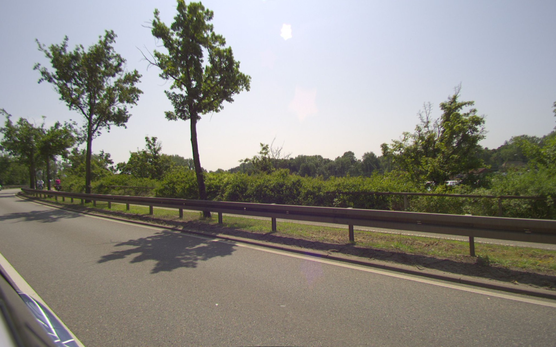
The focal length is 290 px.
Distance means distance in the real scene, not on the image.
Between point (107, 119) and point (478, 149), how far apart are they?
62.6 feet

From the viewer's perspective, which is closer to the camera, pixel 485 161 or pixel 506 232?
pixel 506 232

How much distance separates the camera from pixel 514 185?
7621 mm

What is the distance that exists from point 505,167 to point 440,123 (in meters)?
2.82

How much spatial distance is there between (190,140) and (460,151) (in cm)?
917

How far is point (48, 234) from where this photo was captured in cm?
812

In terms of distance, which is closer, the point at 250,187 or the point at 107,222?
the point at 107,222

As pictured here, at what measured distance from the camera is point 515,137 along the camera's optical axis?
980 centimetres

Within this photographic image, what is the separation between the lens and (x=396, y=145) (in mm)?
11162

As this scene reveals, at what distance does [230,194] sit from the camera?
13.3 metres

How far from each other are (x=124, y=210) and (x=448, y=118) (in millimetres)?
13834

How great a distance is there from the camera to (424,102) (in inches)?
446

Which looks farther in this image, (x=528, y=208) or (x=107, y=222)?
(x=107, y=222)

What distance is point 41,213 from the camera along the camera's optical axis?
14.0 m

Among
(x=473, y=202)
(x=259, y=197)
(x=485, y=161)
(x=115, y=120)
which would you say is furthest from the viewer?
(x=115, y=120)

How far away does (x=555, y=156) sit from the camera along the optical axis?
29.6 ft

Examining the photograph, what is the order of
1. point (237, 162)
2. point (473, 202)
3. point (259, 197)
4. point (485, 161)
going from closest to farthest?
1. point (473, 202)
2. point (485, 161)
3. point (259, 197)
4. point (237, 162)

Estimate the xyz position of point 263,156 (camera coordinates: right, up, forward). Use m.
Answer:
(-0.76, 1.10, 20.55)

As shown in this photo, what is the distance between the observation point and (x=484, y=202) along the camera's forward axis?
796 cm

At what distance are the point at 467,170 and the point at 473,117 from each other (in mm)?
1641

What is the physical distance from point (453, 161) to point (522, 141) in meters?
2.35

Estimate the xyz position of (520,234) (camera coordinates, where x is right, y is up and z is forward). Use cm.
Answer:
(326, -80, 381)

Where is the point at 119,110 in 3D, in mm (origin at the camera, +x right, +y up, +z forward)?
(-10408, 4036, 19472)
